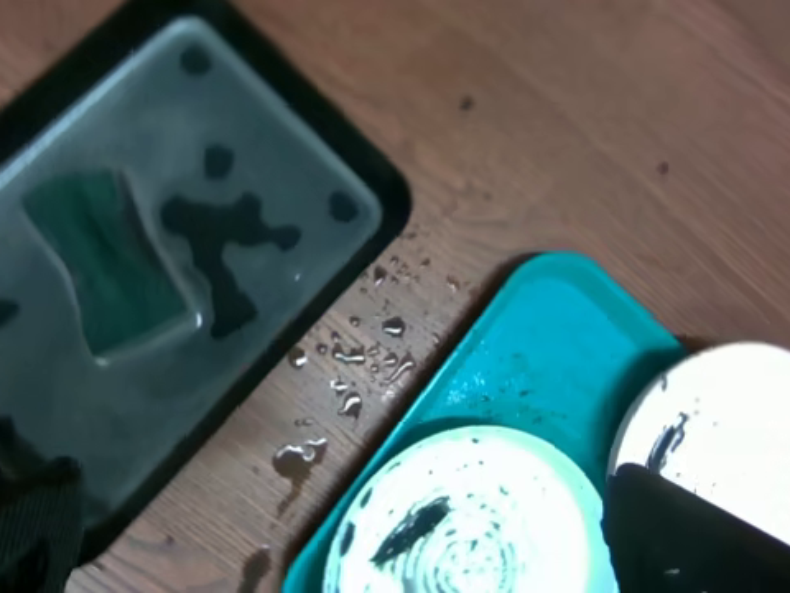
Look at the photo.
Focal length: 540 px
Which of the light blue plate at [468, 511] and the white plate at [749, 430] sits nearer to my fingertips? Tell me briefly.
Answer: The light blue plate is the closer one.
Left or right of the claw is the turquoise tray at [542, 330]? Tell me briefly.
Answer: Right, I think.
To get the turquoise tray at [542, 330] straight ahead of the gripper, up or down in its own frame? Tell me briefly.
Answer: It's down.
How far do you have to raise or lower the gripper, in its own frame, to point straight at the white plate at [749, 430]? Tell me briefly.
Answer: Move the gripper 6.7 inches down.
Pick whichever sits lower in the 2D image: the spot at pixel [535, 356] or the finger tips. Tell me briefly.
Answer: The finger tips are lower in the 2D image.
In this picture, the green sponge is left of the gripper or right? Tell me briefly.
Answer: Left, that's it.
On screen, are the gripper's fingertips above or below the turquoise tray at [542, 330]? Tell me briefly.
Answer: In the image, the gripper's fingertips are below the turquoise tray at [542, 330].
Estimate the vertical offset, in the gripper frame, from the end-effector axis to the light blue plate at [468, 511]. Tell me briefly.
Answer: The gripper should go 7.6 inches down.
